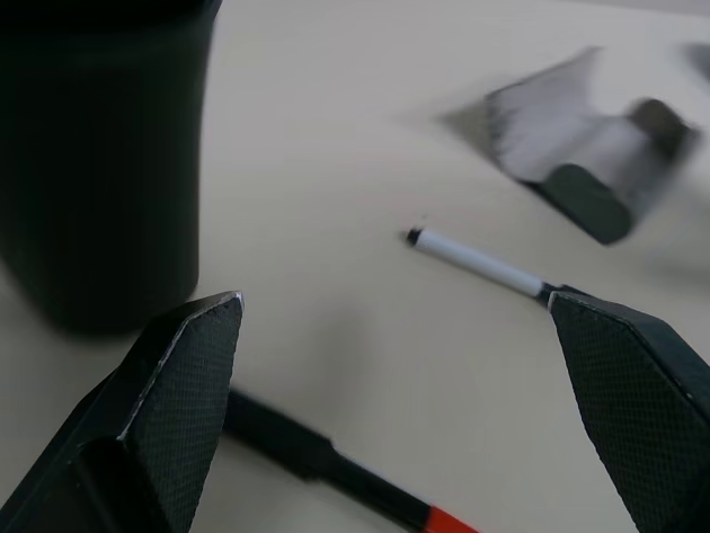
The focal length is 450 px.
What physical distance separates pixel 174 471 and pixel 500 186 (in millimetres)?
264

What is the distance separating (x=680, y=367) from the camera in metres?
0.064

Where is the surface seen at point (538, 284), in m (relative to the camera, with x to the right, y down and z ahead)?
(0.093, 0.009, 0.225)

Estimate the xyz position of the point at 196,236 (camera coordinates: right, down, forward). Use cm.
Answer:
(-5.8, -1.1, 16.5)

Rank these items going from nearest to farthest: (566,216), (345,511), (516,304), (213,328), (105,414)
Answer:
(105,414) < (213,328) < (345,511) < (516,304) < (566,216)

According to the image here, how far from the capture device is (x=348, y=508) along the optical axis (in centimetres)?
14.4

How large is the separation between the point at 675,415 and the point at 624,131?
0.348 meters

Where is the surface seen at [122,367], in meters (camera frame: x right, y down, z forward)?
(-0.034, 0.015, 0.064)

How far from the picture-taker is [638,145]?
0.321 meters

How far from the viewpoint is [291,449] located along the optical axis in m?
0.149

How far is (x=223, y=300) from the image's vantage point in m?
0.091

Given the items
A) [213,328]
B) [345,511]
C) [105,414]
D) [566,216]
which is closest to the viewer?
[105,414]

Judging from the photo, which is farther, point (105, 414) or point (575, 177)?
point (575, 177)

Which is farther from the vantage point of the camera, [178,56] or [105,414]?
[178,56]

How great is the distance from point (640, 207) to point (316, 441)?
23.5cm

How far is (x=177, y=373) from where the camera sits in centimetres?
6.7

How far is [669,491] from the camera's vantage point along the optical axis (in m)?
0.062

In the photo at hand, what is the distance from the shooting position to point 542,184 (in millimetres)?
276

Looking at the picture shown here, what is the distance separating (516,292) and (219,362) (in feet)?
0.574

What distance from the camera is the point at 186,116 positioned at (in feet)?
0.387

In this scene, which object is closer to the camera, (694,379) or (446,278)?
(694,379)

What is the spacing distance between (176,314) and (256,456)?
0.292ft

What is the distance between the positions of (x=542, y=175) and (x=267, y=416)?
0.243 metres
